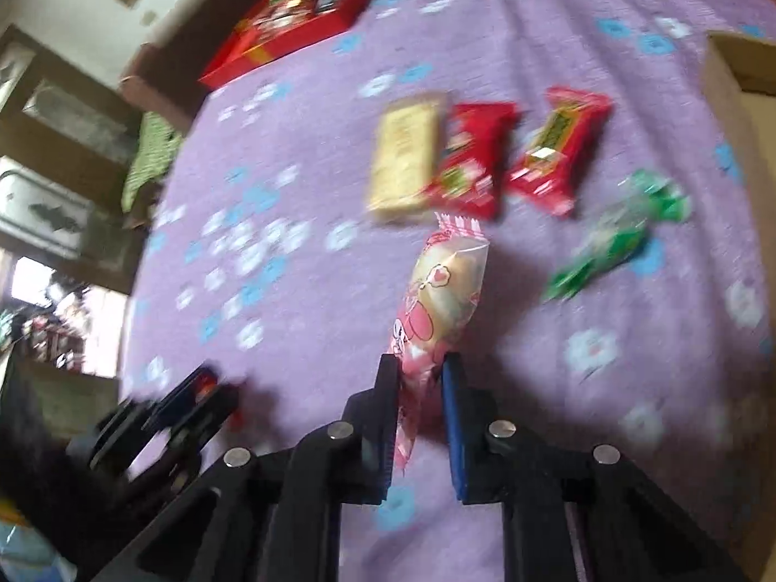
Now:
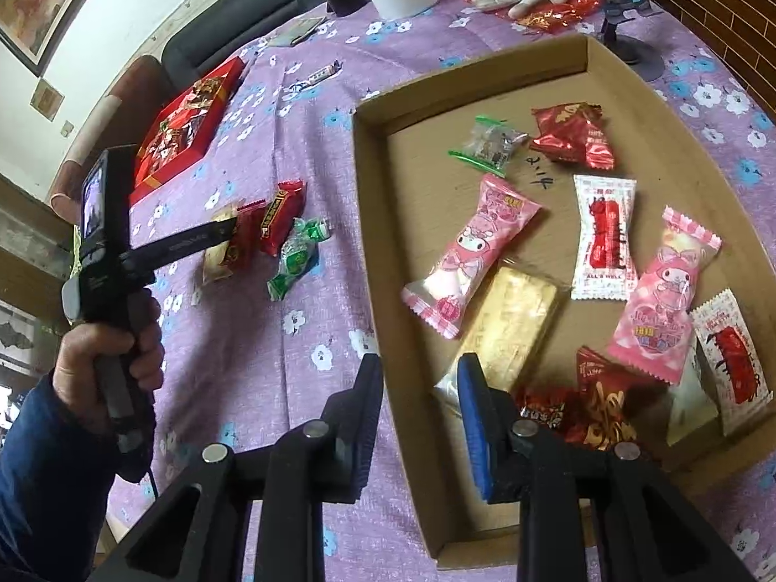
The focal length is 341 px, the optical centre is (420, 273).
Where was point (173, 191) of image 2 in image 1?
[294, 68]
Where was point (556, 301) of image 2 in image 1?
out of view
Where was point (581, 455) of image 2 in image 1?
on the gripper
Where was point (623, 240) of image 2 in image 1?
out of view
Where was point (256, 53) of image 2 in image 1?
out of view
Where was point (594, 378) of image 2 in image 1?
out of view
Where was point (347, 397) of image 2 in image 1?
on the gripper
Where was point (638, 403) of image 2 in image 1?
out of view
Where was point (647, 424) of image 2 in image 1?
out of view
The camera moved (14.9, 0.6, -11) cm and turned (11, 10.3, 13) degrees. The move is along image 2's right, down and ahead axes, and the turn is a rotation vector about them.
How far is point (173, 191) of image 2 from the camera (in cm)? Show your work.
Match in image 1: (294, 68)
Lens distortion: too large to triangulate
Estimated depth ≈ 39.3 cm
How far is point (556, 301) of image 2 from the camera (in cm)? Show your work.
Match in image 1: out of view, so can't triangulate
Estimated depth ≈ 16.7 cm
